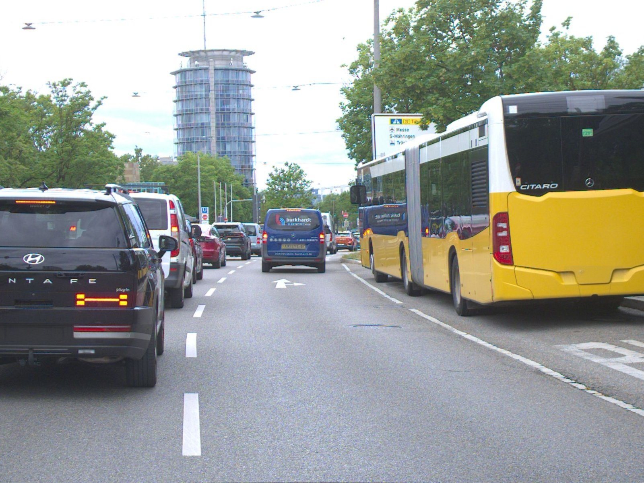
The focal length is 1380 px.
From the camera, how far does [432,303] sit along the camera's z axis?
23.9 metres

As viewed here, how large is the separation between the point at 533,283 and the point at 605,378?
486cm

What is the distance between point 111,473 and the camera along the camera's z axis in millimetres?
8149

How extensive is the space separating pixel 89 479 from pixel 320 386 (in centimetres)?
455

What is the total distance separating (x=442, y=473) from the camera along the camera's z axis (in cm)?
846

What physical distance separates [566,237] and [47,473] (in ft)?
35.3

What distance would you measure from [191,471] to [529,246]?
10055mm

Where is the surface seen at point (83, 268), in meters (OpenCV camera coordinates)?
(-1.83, 0.20, 10.56)

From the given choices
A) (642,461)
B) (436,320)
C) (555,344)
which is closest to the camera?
(642,461)

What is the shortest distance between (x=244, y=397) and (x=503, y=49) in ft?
83.6

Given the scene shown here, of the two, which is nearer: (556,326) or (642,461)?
(642,461)

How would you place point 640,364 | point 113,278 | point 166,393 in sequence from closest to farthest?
point 113,278 → point 166,393 → point 640,364

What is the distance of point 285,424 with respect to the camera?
10.2 m

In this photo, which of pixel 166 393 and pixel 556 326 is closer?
pixel 166 393

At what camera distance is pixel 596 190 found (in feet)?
58.3

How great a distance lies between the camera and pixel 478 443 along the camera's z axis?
9.51m

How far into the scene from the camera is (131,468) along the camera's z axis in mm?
8360

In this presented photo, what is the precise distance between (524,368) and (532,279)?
3870 millimetres

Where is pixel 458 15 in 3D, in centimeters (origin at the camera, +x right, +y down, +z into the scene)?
(366, -605, 3713)

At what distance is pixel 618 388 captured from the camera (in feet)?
40.5

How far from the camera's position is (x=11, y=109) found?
259 feet

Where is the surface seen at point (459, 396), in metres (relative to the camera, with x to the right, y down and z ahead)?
(1.18, 1.32, 11.84)
